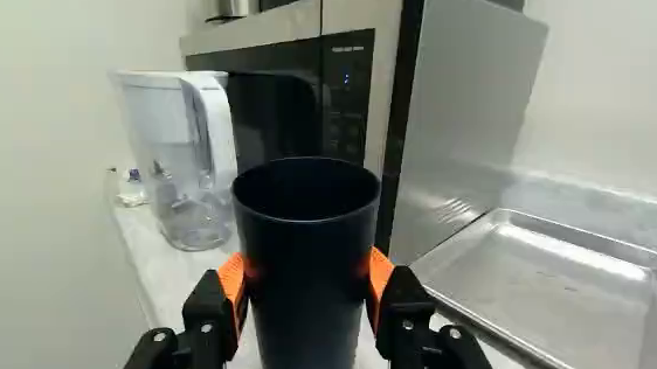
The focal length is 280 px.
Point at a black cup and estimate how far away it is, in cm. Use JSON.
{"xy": [305, 210], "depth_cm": 19.8}
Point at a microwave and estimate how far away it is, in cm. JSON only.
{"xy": [393, 74], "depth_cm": 22.2}
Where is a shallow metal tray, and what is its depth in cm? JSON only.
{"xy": [572, 296], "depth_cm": 34.6}
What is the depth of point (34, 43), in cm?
52.2
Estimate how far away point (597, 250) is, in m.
0.425
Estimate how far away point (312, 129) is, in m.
0.314
